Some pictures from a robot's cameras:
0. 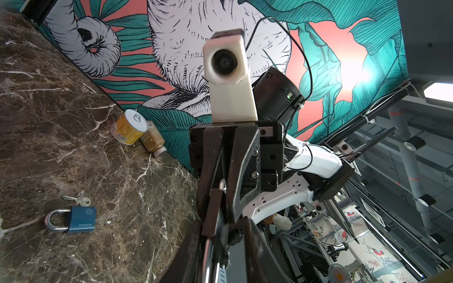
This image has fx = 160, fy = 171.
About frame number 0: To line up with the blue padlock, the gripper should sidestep left.
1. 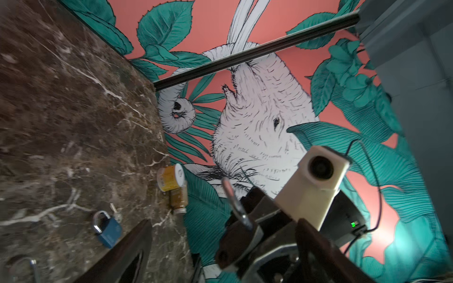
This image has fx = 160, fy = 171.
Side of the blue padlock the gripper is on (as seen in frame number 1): right
